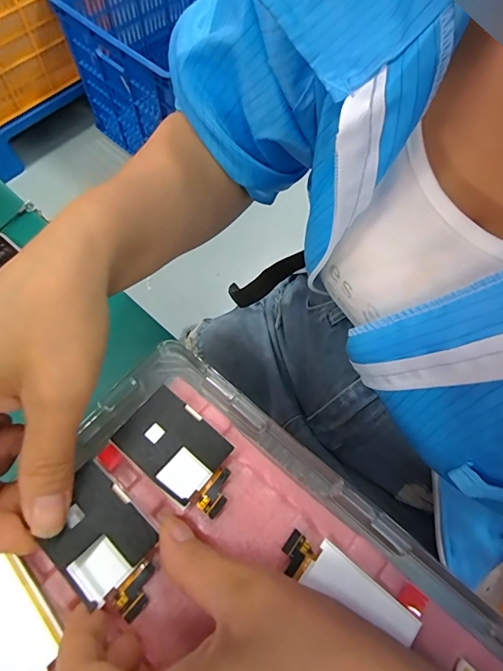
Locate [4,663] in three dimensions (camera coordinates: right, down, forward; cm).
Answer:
(-9.1, 12.1, 15.4)

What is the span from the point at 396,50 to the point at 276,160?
0.155m

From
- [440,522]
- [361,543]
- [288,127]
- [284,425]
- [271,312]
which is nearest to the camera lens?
[361,543]

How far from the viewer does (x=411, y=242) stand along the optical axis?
0.190 m

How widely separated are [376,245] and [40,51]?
132.9cm

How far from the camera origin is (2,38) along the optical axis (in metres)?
1.021

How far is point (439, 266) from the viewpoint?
180 millimetres

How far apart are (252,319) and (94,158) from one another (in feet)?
3.925

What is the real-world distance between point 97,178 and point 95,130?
0.163m

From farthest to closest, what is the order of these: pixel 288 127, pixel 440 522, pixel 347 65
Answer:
pixel 440 522 → pixel 288 127 → pixel 347 65

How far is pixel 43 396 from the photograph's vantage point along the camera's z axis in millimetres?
152

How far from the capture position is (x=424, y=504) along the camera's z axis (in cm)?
36.1

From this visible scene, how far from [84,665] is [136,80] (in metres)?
1.194

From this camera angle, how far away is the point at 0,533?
0.153m

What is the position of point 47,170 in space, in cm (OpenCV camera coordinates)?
(-65.7, -53.0, 131.5)

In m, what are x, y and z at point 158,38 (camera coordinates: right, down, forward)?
(-0.301, -0.964, 1.320)

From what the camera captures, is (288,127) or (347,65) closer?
(347,65)

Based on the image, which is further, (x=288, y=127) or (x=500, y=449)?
(x=288, y=127)

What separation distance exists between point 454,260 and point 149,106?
112.3cm

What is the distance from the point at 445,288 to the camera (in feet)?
0.583

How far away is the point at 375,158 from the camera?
0.163 metres

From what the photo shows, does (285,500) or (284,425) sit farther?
(284,425)

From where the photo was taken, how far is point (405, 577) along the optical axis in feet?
0.577
